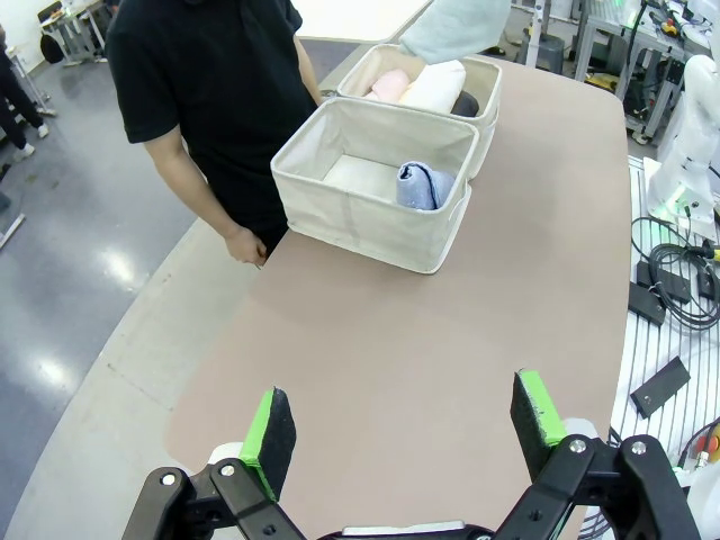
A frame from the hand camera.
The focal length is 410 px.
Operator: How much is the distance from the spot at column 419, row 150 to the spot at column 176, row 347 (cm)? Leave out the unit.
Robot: 133
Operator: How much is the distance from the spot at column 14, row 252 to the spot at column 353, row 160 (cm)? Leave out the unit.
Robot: 259
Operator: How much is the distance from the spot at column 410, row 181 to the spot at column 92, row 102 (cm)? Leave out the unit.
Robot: 376
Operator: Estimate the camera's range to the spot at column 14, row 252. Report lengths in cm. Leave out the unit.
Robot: 201
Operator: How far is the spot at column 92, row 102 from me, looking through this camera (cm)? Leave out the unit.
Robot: 292
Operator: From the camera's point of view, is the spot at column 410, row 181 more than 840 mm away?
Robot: No
